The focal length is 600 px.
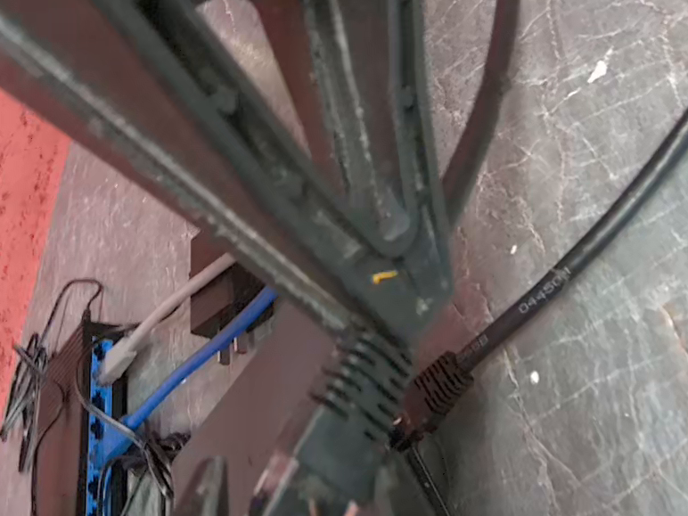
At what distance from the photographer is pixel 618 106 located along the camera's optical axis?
0.639ft

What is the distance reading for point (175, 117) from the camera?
0.230 feet

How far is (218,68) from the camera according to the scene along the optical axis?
67 millimetres

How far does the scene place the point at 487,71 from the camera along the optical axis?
0.773ft

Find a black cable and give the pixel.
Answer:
(543,293)

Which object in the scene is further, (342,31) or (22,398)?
(22,398)

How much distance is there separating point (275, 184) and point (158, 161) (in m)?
0.018

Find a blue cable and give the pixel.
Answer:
(188, 368)

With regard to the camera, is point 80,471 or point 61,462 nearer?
point 80,471

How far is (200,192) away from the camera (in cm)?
8.5

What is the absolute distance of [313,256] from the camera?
3.32 inches

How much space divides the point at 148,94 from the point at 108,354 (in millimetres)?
315

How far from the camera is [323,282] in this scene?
9.1 cm

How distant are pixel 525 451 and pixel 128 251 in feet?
1.036

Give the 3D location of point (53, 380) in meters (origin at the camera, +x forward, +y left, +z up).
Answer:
(0.386, 0.184, -0.070)

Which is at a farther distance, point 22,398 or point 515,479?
point 22,398

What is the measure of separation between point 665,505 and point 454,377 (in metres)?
0.059

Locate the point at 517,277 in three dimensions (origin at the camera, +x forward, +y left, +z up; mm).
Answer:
(208, -56, -4)

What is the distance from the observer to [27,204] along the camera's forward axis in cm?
59.1
